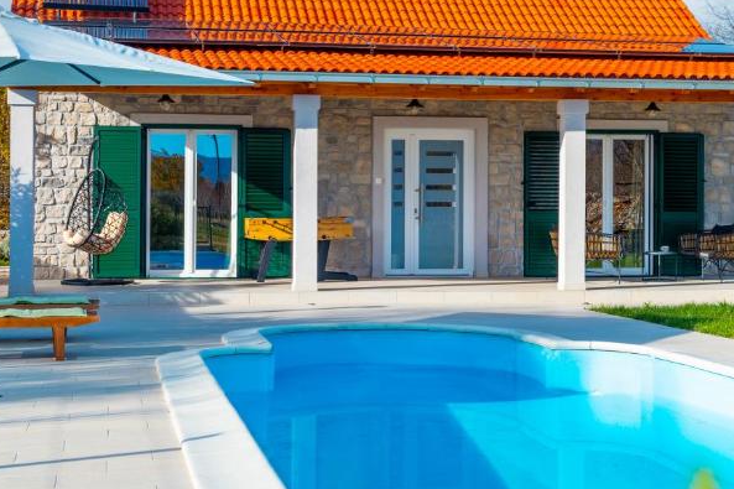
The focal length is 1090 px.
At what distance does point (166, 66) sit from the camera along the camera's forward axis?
9442mm

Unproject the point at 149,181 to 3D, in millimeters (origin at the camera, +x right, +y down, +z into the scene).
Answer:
(-2937, -856, 14865)

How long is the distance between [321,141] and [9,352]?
276 inches

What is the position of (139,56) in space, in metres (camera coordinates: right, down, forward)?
(-1.98, -1.64, 9.53)

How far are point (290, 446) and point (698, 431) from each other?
2783 millimetres

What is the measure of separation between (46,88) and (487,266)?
648 centimetres

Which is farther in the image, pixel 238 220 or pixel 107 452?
pixel 238 220

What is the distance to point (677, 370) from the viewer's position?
8.28 m

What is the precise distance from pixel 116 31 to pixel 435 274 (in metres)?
5.39

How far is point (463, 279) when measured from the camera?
49.3 ft

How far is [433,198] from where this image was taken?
15327 millimetres

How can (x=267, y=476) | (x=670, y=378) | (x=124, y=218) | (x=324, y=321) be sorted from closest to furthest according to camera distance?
1. (x=267, y=476)
2. (x=670, y=378)
3. (x=324, y=321)
4. (x=124, y=218)

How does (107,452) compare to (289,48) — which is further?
(289,48)

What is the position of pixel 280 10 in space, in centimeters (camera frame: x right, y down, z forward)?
(-125, -338, 1574)

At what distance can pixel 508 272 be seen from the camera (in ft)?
50.6

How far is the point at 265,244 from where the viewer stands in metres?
14.5

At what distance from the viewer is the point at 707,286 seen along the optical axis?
1399cm

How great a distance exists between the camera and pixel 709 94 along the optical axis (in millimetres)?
13572

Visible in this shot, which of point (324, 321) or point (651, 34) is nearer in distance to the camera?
point (324, 321)

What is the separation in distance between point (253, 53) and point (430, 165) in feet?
10.5

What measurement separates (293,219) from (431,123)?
128 inches

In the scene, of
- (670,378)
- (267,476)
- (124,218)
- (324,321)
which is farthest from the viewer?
(124,218)

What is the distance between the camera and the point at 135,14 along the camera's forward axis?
15.3 meters
